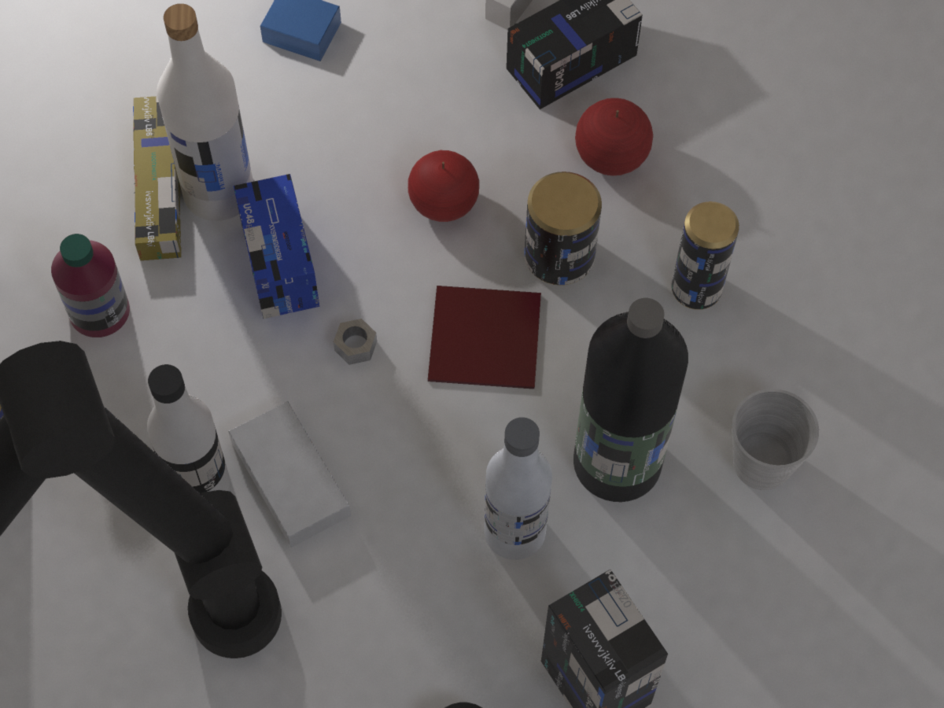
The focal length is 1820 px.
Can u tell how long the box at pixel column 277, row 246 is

about 0.14 meters

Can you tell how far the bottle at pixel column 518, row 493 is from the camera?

about 1.62 meters

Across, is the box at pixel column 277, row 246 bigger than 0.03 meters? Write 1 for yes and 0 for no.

1

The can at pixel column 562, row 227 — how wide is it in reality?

about 0.07 meters

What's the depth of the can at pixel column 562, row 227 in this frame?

about 1.79 meters

